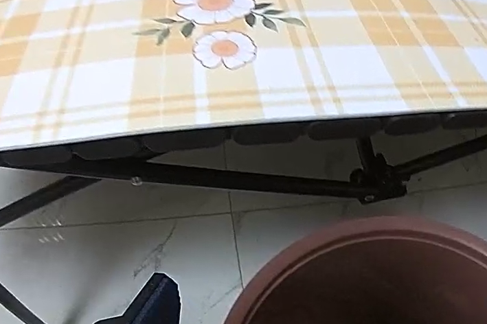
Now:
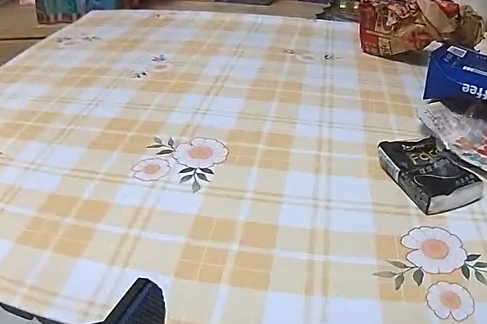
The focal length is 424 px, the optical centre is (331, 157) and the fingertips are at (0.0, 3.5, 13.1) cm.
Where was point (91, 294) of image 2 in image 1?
out of view
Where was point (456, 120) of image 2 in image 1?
out of view
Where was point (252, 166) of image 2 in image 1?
out of view
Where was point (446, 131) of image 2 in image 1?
out of view
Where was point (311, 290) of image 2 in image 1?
[60, 63]
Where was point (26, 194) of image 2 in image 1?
out of view
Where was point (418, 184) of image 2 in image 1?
out of view
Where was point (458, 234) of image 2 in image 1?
out of view
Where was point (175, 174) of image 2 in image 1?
out of view
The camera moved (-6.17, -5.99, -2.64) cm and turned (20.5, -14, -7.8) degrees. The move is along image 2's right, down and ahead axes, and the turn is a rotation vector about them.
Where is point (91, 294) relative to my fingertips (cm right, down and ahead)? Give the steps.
Same point in image 1: out of view, so can't triangulate
Depth by eye ~ 17.9 cm
Right of the camera ~ -12.0 cm
Down from the camera ~ 6.8 cm
From the fingertips = (right, down, depth) - fingertips = (-12.0, 6.8, 17.9) - (0.0, 3.5, 13.1) = (-12.0, 3.3, 4.8) cm
Would closing now pinch that exact spot? no
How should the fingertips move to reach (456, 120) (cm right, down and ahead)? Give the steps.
Same point in image 1: out of view, so can't triangulate
Depth by eye ~ 36.7 cm
Right of the camera ~ 11.1 cm
Down from the camera ~ -3.3 cm
From the fingertips = (right, down, depth) - fingertips = (11.1, -3.3, 36.7) - (0.0, 3.5, 13.1) = (11.1, -6.8, 23.6) cm
Would closing now pinch that exact spot? no
